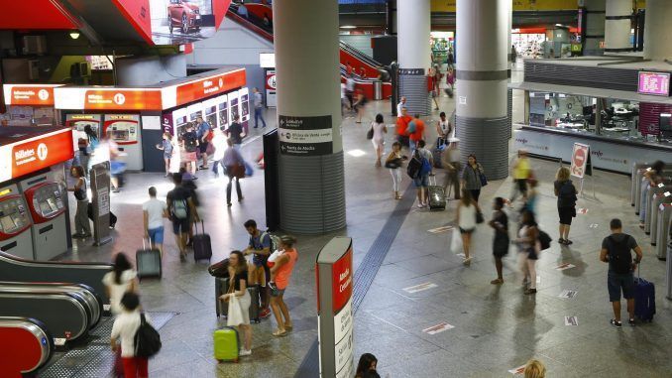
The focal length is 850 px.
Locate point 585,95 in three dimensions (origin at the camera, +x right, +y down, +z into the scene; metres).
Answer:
(6.33, -2.37, 21.59)

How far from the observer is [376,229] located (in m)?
17.1

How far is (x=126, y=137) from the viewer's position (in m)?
23.3

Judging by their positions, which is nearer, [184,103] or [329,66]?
[329,66]

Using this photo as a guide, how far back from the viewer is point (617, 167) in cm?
2164

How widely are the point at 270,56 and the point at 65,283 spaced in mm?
23939

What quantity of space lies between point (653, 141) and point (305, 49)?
969 centimetres

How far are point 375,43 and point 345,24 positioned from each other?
7.35 metres

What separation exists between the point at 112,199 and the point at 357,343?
10729 millimetres

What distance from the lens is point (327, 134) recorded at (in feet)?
54.2

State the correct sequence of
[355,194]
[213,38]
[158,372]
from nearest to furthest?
[158,372] < [355,194] < [213,38]

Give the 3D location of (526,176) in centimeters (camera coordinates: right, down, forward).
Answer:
(388, -26, 1728)

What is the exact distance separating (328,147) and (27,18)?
471 inches

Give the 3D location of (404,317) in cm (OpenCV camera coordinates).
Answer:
(98, 184, 1215)

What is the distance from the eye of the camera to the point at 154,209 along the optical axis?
14672 millimetres

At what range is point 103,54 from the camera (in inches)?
1035

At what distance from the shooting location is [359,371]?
321 inches

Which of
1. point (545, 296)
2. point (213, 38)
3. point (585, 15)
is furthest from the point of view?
point (585, 15)

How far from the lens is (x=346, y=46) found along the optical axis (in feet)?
140

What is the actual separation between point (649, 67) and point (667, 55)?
14.3 ft

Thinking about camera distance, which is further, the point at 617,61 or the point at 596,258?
the point at 617,61

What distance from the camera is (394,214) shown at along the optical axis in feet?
60.0

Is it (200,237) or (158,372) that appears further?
(200,237)
